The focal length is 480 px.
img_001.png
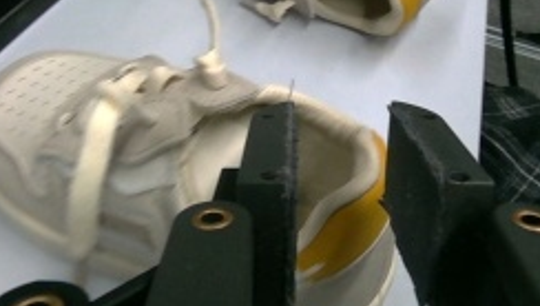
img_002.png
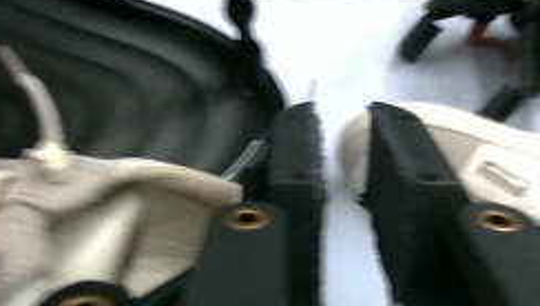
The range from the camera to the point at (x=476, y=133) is 26.0 cm.
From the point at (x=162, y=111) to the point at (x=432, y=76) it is 24.4 cm.
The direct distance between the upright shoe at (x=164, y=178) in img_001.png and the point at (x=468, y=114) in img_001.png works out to 16.8 cm.
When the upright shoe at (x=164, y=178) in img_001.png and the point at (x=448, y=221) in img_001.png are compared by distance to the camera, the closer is the point at (x=448, y=221) in img_001.png.
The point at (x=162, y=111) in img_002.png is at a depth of 24.5 cm.
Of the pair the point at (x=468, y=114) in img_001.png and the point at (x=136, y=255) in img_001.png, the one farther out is the point at (x=468, y=114) in img_001.png.
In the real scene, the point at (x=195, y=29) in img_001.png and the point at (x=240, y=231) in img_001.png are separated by 21.0 cm, point to point.
